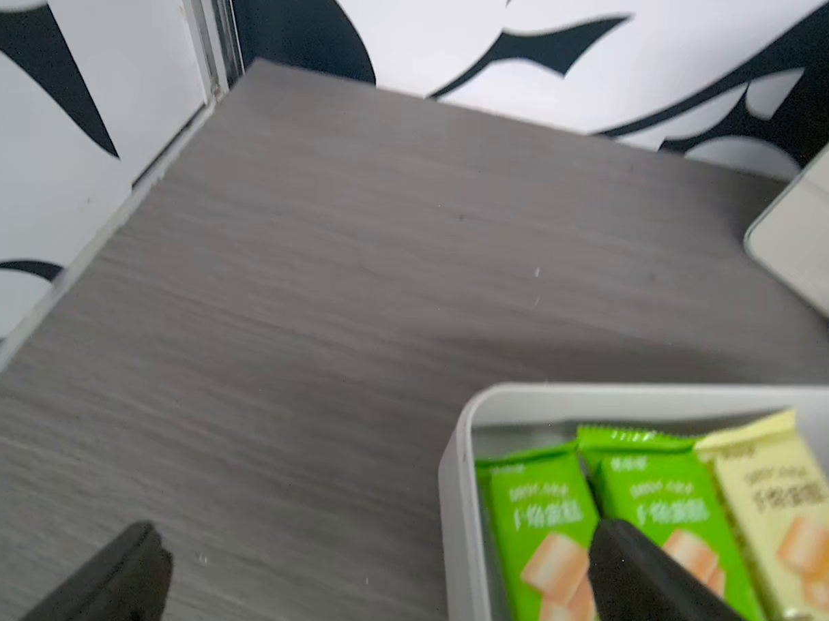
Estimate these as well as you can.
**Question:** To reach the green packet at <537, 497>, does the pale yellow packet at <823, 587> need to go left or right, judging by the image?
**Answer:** left

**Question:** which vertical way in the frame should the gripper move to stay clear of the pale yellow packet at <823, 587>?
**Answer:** up

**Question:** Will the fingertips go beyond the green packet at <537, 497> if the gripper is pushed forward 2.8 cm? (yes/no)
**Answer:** no

